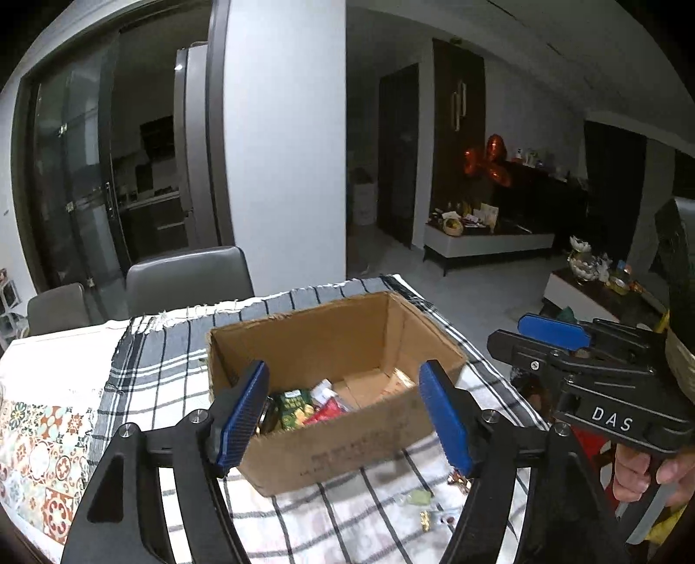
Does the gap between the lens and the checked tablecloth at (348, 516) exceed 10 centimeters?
yep

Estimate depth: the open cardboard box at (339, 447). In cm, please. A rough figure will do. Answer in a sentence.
The open cardboard box at (339, 447) is at a depth of 22 centimeters.

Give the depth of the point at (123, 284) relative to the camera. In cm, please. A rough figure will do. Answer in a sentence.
From the lens, the point at (123, 284) is about 123 centimeters away.

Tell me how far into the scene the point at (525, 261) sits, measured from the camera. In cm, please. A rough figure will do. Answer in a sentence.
Measured from the camera, the point at (525, 261) is 272 centimeters away.

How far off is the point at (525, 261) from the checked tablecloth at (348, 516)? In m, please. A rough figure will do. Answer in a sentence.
A string stretched from the checked tablecloth at (348, 516) to the point at (525, 261) would measure 3.40 meters.

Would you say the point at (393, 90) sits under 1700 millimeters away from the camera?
nope

